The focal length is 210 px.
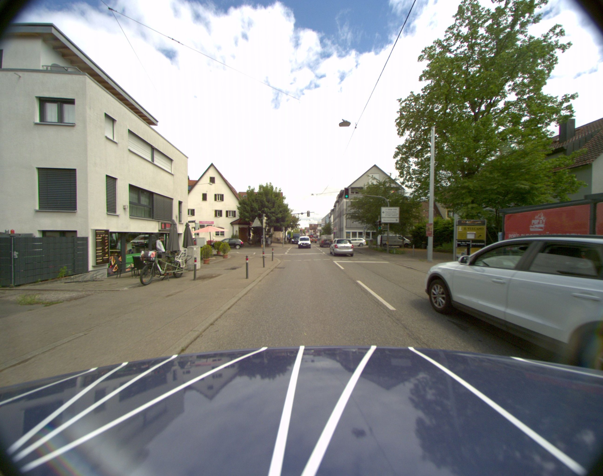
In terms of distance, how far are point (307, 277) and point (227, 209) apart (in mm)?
27924

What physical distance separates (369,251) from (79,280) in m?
20.8

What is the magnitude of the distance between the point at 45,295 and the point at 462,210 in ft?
64.9

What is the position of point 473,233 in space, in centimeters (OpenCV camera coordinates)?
(989, -38, 1227)

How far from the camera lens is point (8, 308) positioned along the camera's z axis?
5.08 meters

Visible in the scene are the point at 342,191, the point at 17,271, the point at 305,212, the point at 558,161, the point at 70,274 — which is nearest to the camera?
the point at 17,271

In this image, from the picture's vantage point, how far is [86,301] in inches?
228

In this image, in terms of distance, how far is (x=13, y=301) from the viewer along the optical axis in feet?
18.4

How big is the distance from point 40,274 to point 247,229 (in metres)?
27.3

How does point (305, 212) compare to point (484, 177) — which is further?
point (305, 212)

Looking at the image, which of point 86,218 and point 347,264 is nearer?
point 86,218

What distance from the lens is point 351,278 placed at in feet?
28.2

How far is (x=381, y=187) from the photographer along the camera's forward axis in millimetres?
22562

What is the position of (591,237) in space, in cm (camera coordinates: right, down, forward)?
(858, -8, 629)

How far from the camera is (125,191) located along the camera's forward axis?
10.5 metres

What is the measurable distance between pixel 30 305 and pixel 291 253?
57.3 ft

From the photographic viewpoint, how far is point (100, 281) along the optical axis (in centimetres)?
907

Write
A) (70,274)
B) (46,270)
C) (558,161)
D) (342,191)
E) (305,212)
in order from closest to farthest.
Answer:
(46,270) → (70,274) → (558,161) → (305,212) → (342,191)

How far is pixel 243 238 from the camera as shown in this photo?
33.4 meters

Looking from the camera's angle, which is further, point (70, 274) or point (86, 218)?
point (86, 218)

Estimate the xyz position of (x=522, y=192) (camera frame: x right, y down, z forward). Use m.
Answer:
(13.28, -2.90, 12.82)

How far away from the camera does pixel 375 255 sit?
18.6 meters

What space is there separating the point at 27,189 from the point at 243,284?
9198 millimetres
